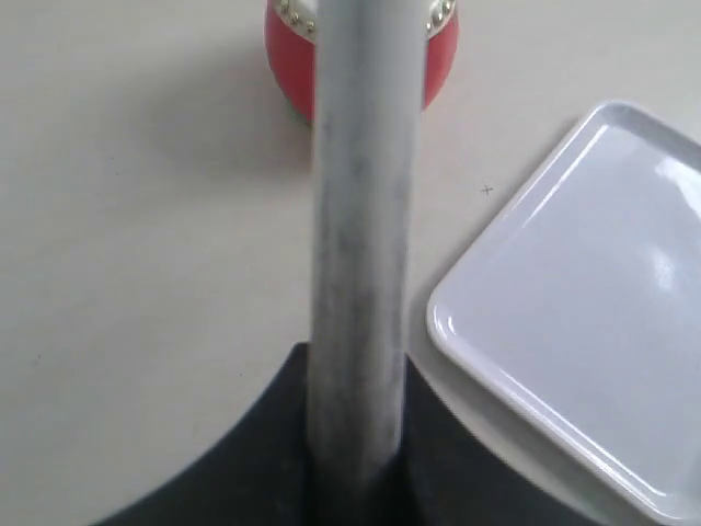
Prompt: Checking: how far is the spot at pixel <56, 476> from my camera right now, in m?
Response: 0.305 m.

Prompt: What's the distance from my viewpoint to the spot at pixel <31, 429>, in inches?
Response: 12.4 in.

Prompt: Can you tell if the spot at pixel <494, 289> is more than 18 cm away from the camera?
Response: Yes.

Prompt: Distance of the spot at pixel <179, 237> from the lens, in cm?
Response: 37.3 cm.

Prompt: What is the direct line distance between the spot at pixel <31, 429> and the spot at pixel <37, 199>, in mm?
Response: 158 mm.

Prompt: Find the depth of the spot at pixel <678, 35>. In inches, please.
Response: 18.2 in.

